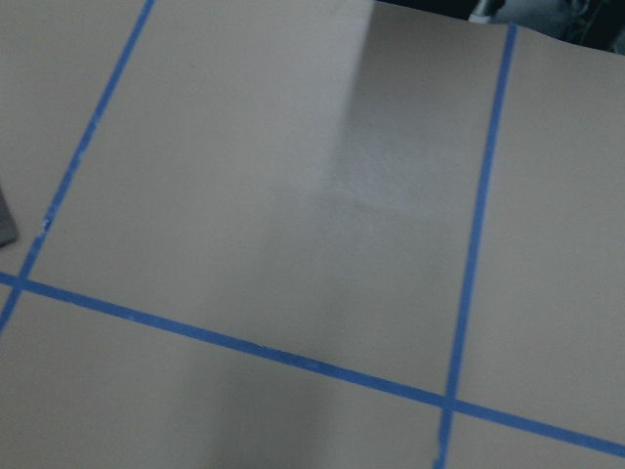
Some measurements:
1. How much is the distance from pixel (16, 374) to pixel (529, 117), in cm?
54.9 centimetres.
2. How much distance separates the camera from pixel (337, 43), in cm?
49.7 centimetres.
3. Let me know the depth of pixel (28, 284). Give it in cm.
41.9 centimetres.
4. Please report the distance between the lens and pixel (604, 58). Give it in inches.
19.3 inches.
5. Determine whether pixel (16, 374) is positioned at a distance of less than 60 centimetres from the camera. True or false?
True.
